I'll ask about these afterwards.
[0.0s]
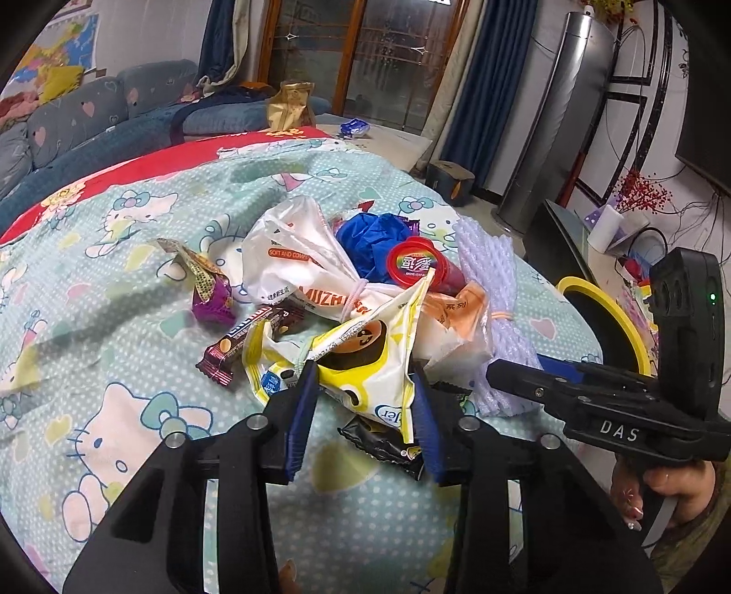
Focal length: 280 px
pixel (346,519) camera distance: 10cm
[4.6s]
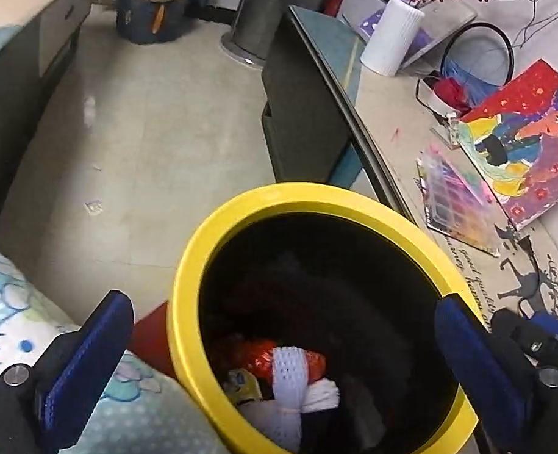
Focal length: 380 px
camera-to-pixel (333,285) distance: 41cm
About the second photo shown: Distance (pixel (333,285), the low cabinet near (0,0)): 92cm
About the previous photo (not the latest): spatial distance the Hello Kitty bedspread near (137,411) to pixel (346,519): 13cm
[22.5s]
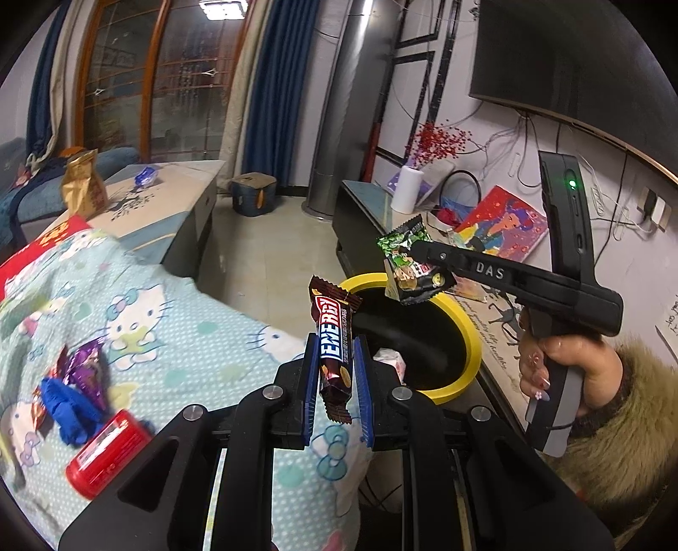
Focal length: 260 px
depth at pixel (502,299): 67cm
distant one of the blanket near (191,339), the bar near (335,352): the blanket
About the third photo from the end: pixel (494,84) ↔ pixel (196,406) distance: 217cm
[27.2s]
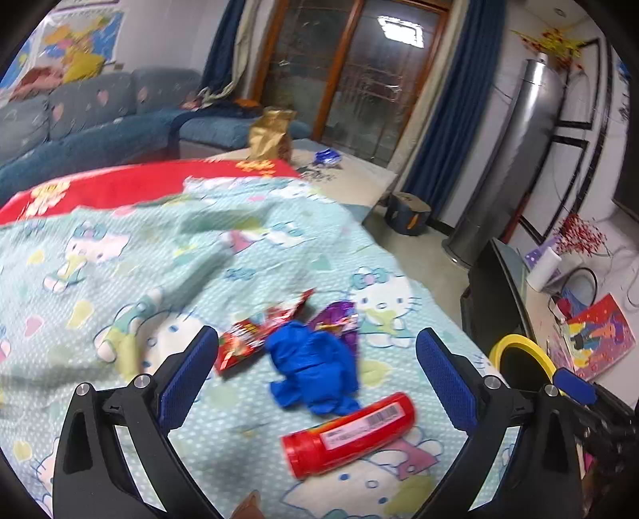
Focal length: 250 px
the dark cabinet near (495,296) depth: 87cm
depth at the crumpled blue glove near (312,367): 15cm
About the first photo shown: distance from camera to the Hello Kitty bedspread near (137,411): 11cm
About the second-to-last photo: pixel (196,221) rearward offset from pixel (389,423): 91cm
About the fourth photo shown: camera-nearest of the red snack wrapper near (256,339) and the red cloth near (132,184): the red snack wrapper
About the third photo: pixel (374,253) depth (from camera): 96cm
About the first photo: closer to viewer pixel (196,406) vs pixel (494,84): pixel (196,406)
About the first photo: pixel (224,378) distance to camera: 13cm
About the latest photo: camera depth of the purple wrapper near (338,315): 21cm
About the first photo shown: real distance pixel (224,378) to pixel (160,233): 17cm
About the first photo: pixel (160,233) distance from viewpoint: 21cm
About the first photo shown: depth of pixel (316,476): 12cm
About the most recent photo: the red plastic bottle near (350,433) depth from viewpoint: 12cm
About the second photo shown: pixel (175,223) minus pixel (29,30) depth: 32cm
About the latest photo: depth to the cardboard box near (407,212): 167cm
